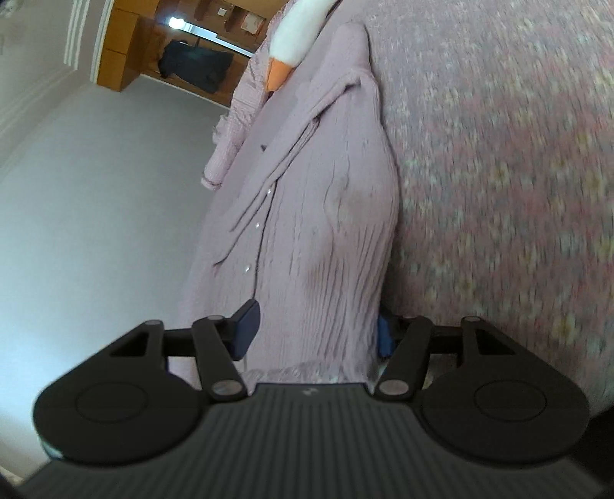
point (x=102, y=267) distance from viewpoint: 1.73 m
point (x=175, y=299) distance from viewpoint: 2.00 m
point (x=161, y=72) distance from viewpoint: 2.76 m
point (x=350, y=311) distance from viewpoint: 0.14 m
point (x=188, y=191) distance from viewpoint: 2.54 m
point (x=443, y=232) distance from viewpoint: 0.12 m
